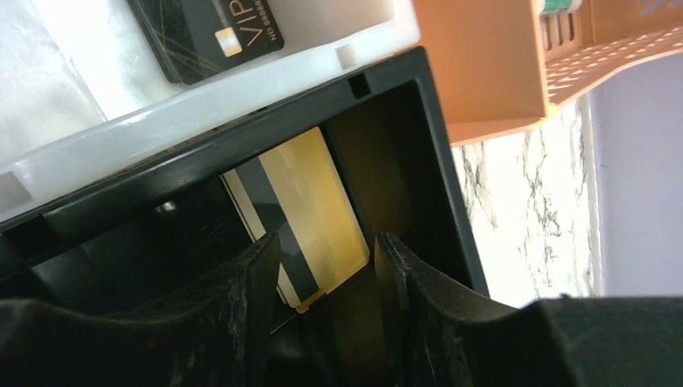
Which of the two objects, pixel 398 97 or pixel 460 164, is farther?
pixel 460 164

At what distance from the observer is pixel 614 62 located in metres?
0.221

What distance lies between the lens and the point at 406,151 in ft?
0.485

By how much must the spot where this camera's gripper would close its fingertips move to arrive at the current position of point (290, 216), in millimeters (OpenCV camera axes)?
(-21, -8, 31)

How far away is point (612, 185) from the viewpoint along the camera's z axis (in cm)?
41.9

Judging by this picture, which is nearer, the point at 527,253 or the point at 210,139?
the point at 210,139

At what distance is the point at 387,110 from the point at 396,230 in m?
0.066

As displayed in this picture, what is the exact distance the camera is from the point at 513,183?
31.1 cm

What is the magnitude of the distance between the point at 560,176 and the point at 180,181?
38.7 cm

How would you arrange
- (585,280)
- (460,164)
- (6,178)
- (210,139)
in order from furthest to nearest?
(585,280), (460,164), (210,139), (6,178)

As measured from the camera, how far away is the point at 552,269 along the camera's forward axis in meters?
0.369

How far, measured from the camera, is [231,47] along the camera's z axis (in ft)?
0.511

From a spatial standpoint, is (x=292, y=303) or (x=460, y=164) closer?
(x=292, y=303)

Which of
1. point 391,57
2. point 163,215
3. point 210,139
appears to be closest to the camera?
point 210,139

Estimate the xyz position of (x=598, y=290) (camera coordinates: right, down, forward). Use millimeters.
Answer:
(335, 125, 454)

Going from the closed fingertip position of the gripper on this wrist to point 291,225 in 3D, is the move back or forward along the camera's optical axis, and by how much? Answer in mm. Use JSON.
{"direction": "forward", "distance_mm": 32}

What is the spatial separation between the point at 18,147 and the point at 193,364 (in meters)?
0.117

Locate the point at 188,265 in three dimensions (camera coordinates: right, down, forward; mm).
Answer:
(-71, 31, 157)

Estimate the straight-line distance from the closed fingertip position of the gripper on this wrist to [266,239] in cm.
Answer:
2.8

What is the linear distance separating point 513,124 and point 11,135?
0.201 m

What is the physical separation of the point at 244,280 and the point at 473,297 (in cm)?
5.8

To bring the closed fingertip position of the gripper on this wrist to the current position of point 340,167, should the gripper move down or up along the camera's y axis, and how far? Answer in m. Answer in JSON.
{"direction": "up", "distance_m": 0.034}

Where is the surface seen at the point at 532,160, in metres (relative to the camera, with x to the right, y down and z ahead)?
(0.178, -0.033, 0.328)

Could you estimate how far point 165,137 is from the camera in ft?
0.265

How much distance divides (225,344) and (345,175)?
12.9cm

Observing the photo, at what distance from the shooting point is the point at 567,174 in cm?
37.3

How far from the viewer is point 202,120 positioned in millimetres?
85
